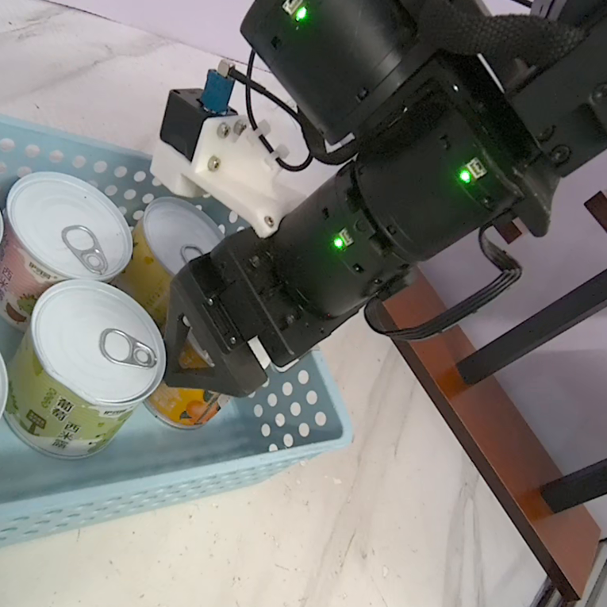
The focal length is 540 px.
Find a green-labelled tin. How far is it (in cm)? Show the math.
Location: (73, 371)
Edge pixels: (17, 436), (133, 300)
Apparent size = √((133 - 17)² + (436 - 300)²) = 179 px
True size ≈ 9.6 cm
Depth = focal length × true size / apparent size = 540 × 9.6 / 179 = 29.0 cm
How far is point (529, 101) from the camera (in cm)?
17.9
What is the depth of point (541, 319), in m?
0.570
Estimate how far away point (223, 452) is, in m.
0.379
